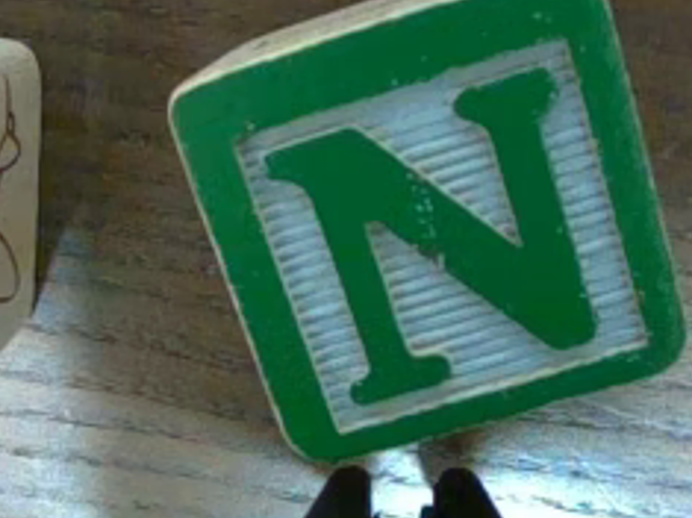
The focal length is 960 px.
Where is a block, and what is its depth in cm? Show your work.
Location: (407, 139)
Edge pixels: (226, 269), (644, 147)
Size in the image = √((644 − 226)² + (269 − 147)²) = 435 px
Physical size ≈ 3.0 cm
Distance from the camera = focal length × physical size / size in the image = 960 × 3.0 / 435 = 6.6 cm
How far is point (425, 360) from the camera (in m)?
0.07
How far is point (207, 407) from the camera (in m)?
0.10
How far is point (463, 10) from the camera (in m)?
0.06
